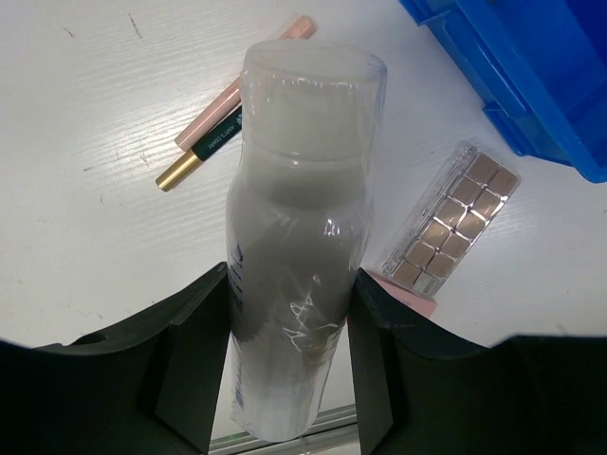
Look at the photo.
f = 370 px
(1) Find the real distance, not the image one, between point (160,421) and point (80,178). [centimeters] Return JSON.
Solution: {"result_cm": 27.7}
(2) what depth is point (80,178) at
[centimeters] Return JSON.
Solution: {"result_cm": 29.3}
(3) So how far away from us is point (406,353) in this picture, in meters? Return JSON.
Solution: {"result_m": 0.066}
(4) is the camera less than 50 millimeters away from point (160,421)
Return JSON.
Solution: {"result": false}
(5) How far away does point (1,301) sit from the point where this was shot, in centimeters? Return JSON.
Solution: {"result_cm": 32.5}
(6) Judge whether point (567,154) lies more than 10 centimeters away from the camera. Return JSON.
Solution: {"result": true}
